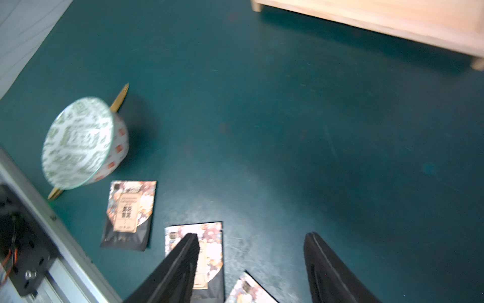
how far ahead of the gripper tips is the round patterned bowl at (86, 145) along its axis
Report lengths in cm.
17.2 centimetres
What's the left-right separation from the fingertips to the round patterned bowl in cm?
25.2 centimetres to the left
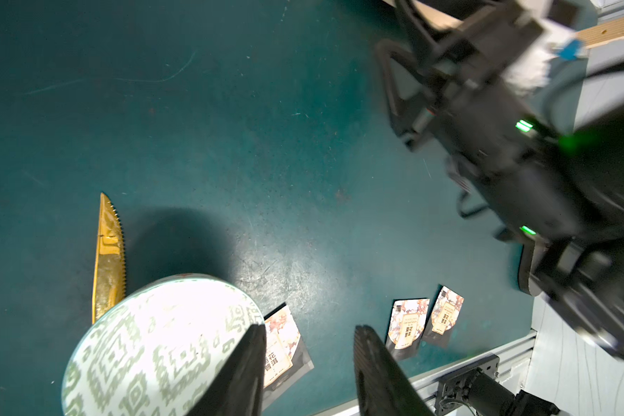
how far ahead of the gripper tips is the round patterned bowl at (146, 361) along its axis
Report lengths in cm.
5.2 centimetres
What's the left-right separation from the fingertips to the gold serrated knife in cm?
15.1 centimetres to the left
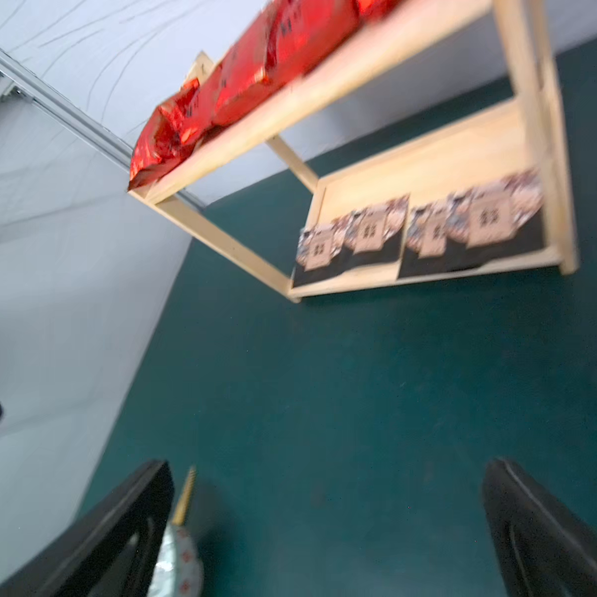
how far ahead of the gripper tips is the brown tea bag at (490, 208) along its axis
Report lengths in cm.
24.3 centimetres
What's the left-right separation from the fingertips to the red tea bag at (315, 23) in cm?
0.4 centimetres to the left
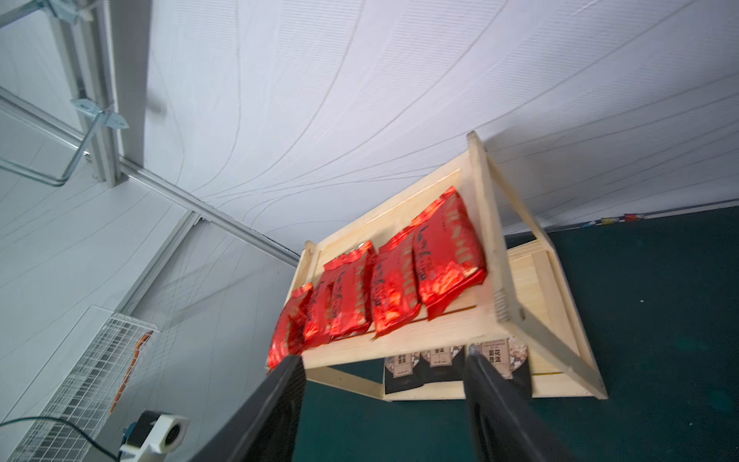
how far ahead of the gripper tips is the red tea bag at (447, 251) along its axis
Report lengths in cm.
9.9 centimetres
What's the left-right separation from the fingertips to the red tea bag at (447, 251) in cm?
5.1 centimetres to the right
